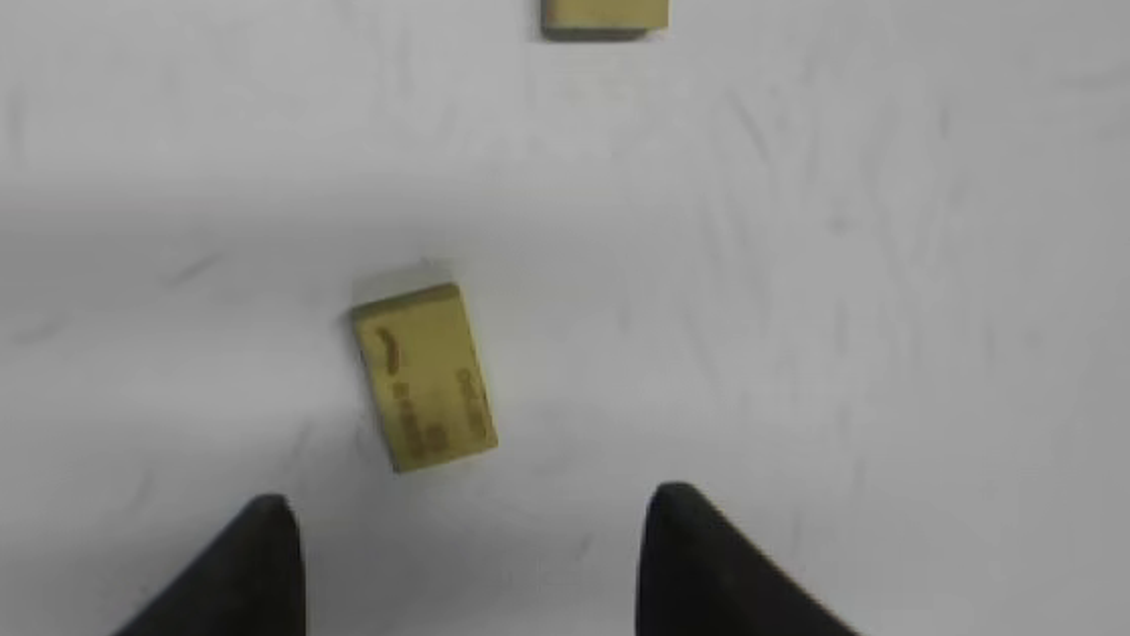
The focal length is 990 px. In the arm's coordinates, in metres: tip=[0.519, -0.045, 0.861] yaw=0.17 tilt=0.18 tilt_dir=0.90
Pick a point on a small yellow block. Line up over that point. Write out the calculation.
Small yellow block: pixel (416, 339)
Going straight down, the gripper lands at: (419, 384)
Error right in the picture ≈ 0.001 m
Error up in the picture ≈ 0.009 m
Picture right, in the arm's axes = (cos(yaw), sin(yaw)) = (cos(0.17), sin(0.17)) = (0.986, 0.169)
Picture up, in the arm's axes = (-sin(yaw), cos(yaw)) = (-0.169, 0.986)
Move = error right × picture right + error up × picture up = 0.001 × (0.986, 0.169) + 0.009 × (-0.169, 0.986) = (-0.001, 0.009) m
Target = tip + move = (0.519, -0.045) + (-0.001, 0.009) = (0.518, -0.036) m
Distance to move = √((-0.001)² + 0.009²) = 0.009 m
Lined up before moving (within 0.02 m)? 0.009 < 0.02, so yes
